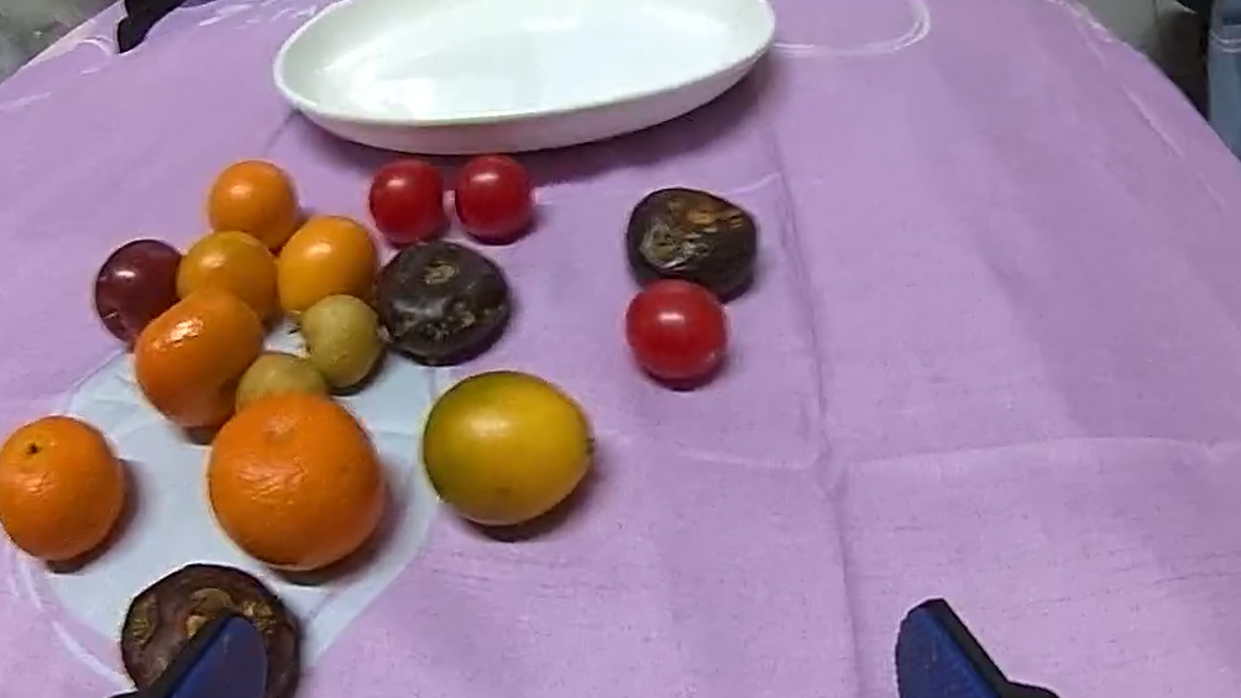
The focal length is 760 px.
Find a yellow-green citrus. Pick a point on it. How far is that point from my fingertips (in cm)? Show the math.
Where the fingertips would meet: pixel (591, 605), depth ≈ 12.9 cm
Yellow-green citrus: pixel (506, 445), depth ≈ 17.4 cm
Forward = object depth - fingertip depth = 17.4 - 12.9 = 4.5 cm
Right of the fingertips ≈ -1.9 cm
Down from the fingertips ≈ -2.5 cm
Total distance = sqrt(forward^2 + right^2 + down^2) = sqrt(4.5^2 + (-1.9)^2 + (-2.5)^2) = 5.5 cm
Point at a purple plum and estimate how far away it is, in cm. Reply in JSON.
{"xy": [135, 284], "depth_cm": 23.3}
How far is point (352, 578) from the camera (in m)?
0.183
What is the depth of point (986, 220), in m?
0.259
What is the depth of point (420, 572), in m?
0.183
